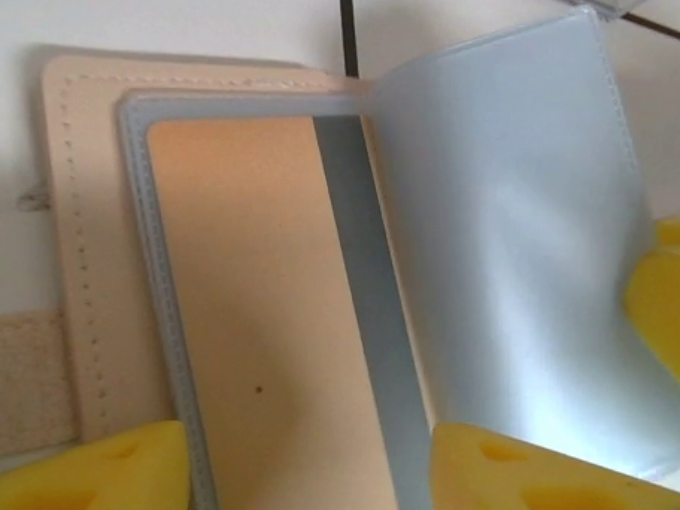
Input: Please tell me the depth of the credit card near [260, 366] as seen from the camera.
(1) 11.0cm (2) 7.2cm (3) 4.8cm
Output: (1) 11.0cm
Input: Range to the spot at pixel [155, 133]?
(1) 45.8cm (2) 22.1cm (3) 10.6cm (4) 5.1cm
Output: (3) 10.6cm
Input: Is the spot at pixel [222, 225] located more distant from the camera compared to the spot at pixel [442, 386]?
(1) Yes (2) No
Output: (2) No
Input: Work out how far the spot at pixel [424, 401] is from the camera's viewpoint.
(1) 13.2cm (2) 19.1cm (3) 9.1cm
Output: (1) 13.2cm
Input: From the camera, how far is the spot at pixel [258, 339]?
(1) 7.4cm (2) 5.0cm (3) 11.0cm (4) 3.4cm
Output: (3) 11.0cm
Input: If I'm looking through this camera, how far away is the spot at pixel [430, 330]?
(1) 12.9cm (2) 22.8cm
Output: (1) 12.9cm
